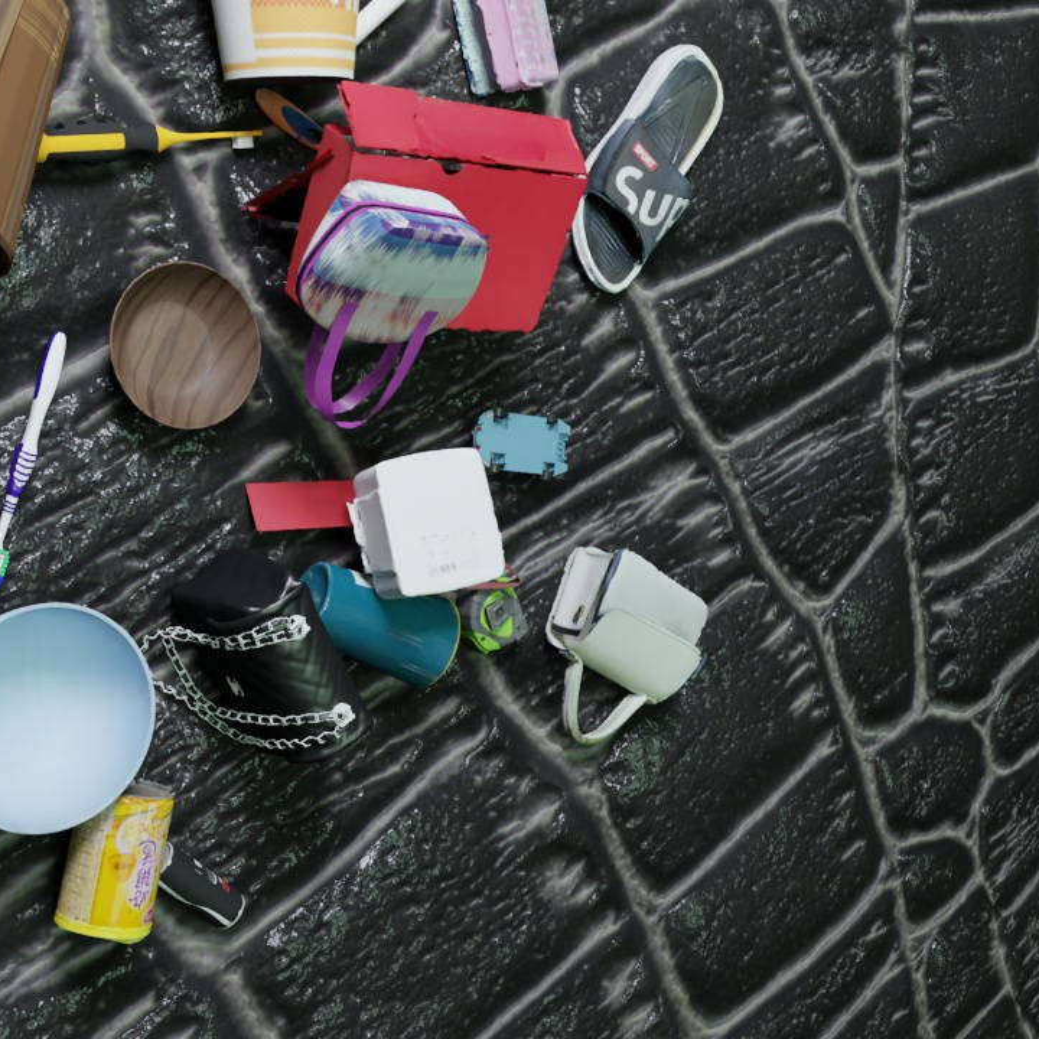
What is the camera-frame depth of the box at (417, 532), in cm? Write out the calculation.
Edge pixels: (408, 454), (442, 594)
Physical size across the view ≈ 11.3 cm
Size in the image = √((442 - 408)² + (594 - 454)²) = 144 px
Focal length ≈ 1320 px
Distance from the camera = focal length × physical size / size in the image = 1320 × 11.3 / 144 = 103.6 cm
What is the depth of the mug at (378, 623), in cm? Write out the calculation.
Edge pixels: (301, 579), (459, 628)
Physical size across the view ≈ 13.2 cm
Size in the image = √((459 - 301)² + (628 - 579)²) = 165 px
Distance from the camera = focal length × physical size / size in the image = 1320 × 13.2 / 165 = 105.6 cm
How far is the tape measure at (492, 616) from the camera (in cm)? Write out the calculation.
Edge pixels: (460, 633), (522, 606)
Physical size across the view ≈ 5.8 cm
Size in the image = √((522 - 460)² + (633 - 606)²) = 68 px
Distance from the camera = focal length × physical size / size in the image = 1320 × 5.8 / 68 = 112.6 cm
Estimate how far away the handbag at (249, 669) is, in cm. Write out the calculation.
Edge pixels: (210, 559), (314, 761)
Physical size across the view ≈ 16.5 cm
Size in the image = √((314 - 210)² + (761 - 559)²) = 227 px
Distance from the camera = focal length × physical size / size in the image = 1320 × 16.5 / 227 = 95.9 cm
